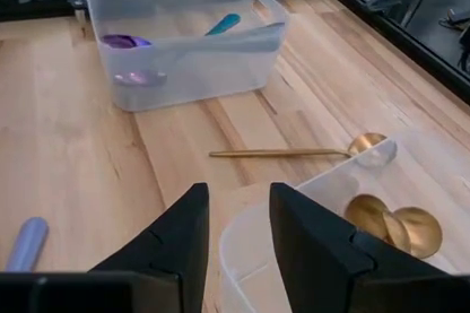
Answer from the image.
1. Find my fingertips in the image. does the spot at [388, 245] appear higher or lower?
lower
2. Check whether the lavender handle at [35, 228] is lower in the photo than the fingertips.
yes
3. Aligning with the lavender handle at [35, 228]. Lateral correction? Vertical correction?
left by 5.5 inches, down by 4.2 inches
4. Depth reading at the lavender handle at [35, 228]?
10.7 inches
